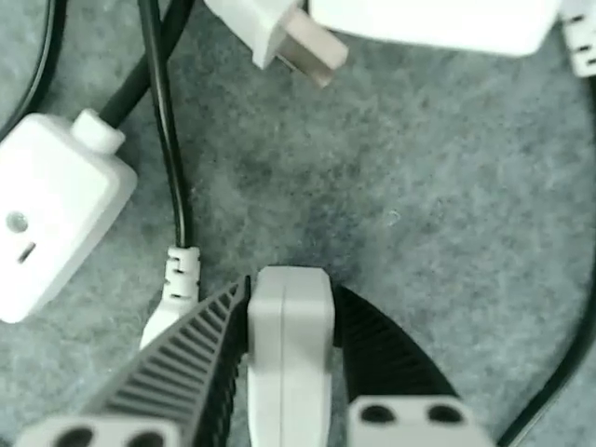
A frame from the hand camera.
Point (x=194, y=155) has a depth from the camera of 10.1 centimeters.
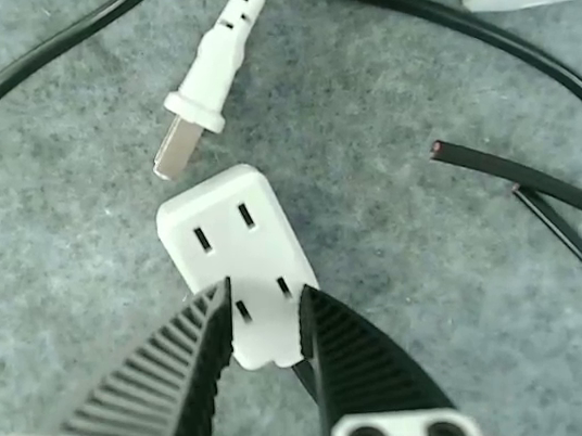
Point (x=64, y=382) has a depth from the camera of 12.5 centimeters.
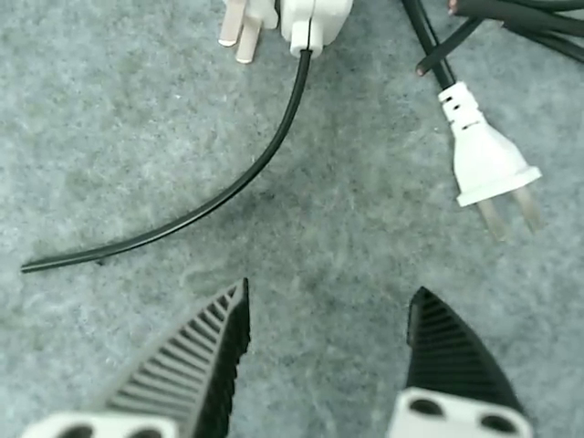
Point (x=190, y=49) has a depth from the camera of 12.3 centimeters.
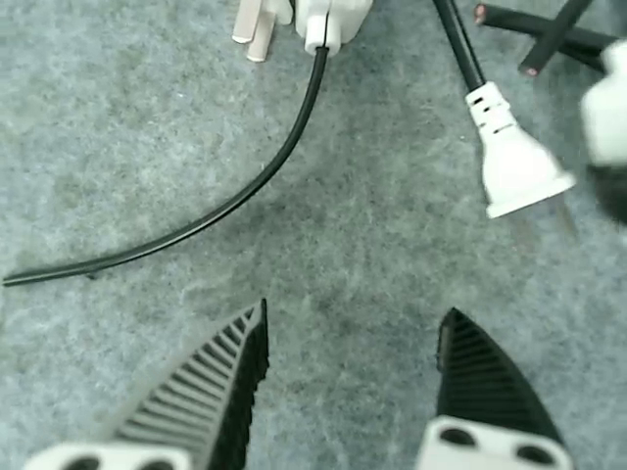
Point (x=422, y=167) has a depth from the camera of 12.2 centimeters.
